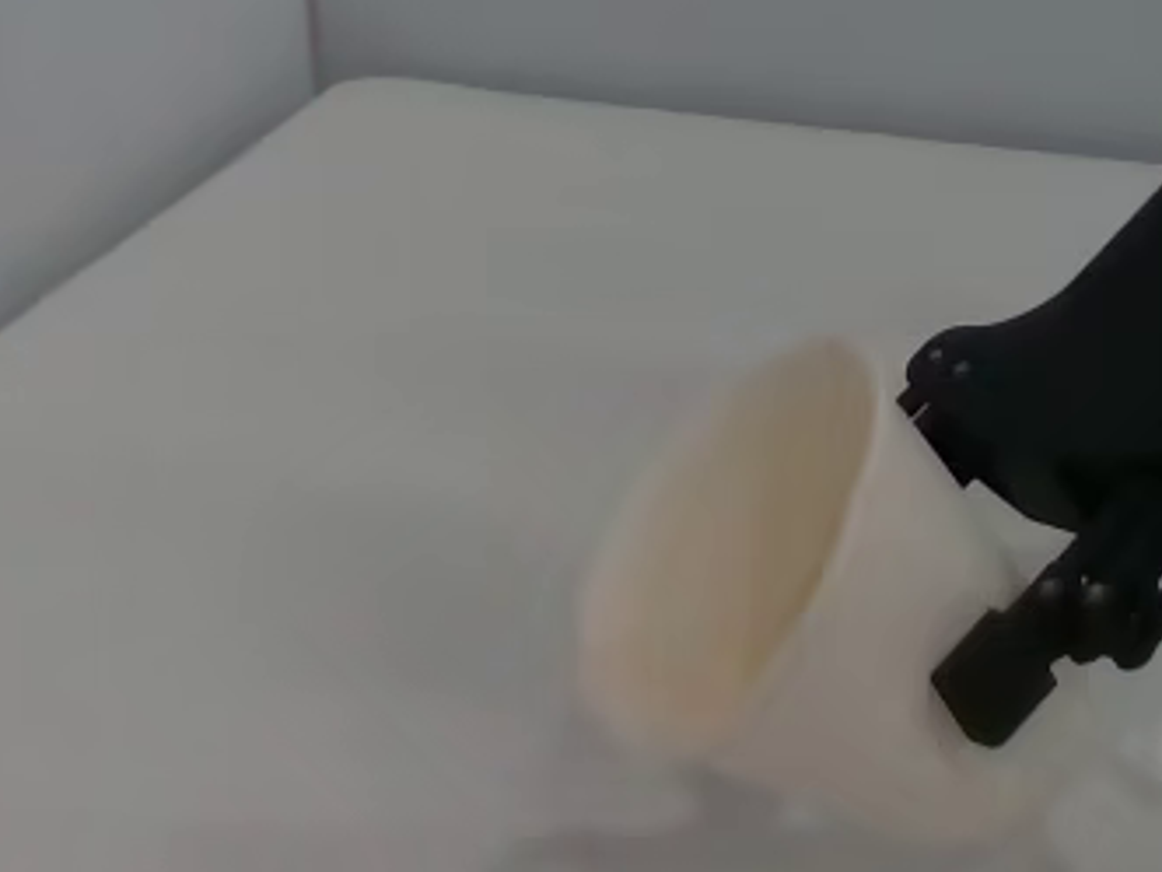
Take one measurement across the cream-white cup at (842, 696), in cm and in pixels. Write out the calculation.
Physical size ≈ 9.4 cm
Edges: (674, 446), (938, 838)
Apparent size = √((938 - 674)² + (838 - 446)²) = 473 px
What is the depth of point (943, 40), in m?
0.877
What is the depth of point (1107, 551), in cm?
39.1
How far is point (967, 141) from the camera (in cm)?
89.7
